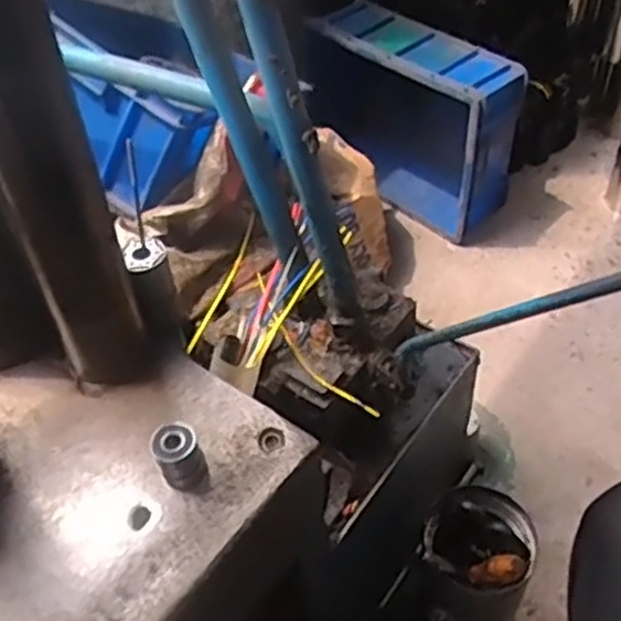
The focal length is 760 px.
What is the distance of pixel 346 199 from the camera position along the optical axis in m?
1.138

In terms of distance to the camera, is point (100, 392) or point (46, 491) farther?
point (100, 392)

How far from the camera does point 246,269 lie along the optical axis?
816 mm

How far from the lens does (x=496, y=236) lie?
4.652 ft

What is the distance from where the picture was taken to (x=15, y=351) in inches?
24.41

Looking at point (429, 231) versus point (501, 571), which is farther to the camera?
point (429, 231)

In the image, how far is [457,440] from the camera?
954mm

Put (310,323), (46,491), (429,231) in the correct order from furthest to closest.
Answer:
(429,231) > (310,323) > (46,491)

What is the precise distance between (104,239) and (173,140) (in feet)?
0.990

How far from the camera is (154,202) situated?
2.752ft

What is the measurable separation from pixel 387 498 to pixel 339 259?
391mm

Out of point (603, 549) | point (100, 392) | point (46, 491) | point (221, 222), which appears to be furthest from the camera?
point (221, 222)

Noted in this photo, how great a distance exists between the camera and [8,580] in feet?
1.670

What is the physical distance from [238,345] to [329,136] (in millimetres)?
625

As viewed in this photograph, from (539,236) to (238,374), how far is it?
851mm

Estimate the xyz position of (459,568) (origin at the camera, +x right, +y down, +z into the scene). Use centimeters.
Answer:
(16.5, 28.4, 84.4)

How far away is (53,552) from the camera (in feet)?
1.693

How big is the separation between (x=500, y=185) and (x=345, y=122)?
1.071 feet

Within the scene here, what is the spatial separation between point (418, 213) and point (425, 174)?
7.5cm

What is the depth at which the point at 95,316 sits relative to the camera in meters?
0.568

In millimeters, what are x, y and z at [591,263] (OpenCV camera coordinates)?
(484, -82, 1284)

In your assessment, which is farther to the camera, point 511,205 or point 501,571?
point 511,205

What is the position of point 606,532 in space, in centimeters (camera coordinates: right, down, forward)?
(19.4, 14.5, 49.5)
